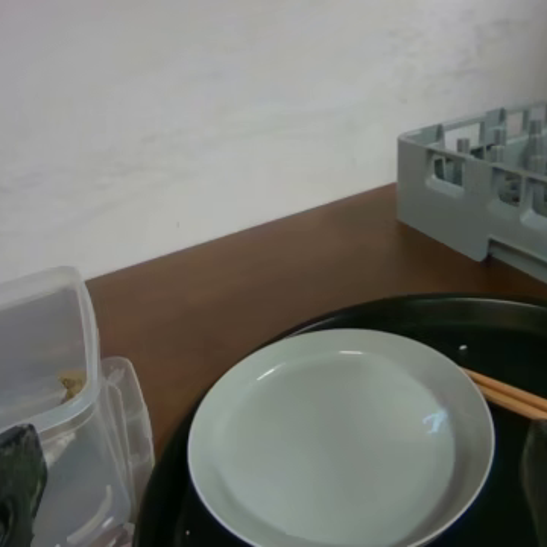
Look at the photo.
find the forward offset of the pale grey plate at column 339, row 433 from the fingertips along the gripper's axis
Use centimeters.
17.6 cm.
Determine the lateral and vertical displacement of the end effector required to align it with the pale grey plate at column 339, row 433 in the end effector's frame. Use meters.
0.035 m to the right, then 0.165 m down.
